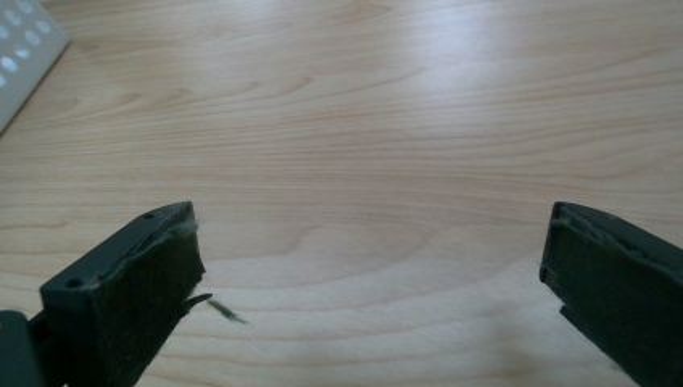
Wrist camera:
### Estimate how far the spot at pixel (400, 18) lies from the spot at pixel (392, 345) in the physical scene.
approx 0.191 metres

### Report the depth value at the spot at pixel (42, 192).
0.198 metres from the camera.

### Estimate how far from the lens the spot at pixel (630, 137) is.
That's 0.147 metres.

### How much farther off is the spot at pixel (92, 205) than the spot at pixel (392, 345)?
Approximately 0.063 metres.

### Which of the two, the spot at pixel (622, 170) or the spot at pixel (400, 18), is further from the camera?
The spot at pixel (400, 18) lies farther out.

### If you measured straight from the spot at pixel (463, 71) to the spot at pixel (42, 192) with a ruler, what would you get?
They're about 0.244 metres apart.

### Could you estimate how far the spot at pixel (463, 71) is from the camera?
I'd estimate 0.186 metres.

